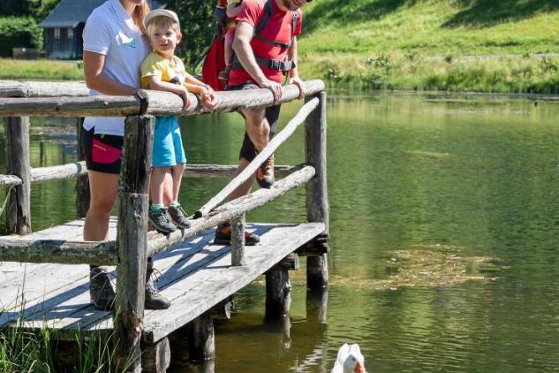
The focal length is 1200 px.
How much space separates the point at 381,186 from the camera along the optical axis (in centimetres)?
2176

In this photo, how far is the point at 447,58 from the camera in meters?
58.5

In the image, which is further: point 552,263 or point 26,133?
point 552,263

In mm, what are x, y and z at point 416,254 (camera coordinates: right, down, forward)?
(1719, 848, 15064)

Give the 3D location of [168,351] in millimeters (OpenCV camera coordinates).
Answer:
(-755, 1120, 8212)

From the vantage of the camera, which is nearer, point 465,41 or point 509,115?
point 509,115

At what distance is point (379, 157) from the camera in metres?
26.6

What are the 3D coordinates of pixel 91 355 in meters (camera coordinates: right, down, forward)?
(-1.15, 1.03, 7.40)

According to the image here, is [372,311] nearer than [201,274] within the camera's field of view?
No

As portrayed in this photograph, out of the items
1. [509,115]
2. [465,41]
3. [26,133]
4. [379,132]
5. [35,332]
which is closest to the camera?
[35,332]

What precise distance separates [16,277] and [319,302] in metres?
4.15

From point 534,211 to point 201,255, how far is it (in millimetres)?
9490

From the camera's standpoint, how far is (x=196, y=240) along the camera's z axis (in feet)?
37.6

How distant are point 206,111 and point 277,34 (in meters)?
2.45

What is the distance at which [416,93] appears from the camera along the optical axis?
53.0 meters

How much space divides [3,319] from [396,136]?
81.5 ft

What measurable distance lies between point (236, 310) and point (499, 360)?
3.09 meters

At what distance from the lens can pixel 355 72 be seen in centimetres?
5880

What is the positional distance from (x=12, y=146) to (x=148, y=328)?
4.36 metres

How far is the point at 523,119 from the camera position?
124 ft

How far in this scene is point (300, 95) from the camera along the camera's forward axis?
11.2 metres

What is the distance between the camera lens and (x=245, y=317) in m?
11.9

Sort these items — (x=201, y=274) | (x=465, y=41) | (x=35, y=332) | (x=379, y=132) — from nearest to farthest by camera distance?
1. (x=35, y=332)
2. (x=201, y=274)
3. (x=379, y=132)
4. (x=465, y=41)
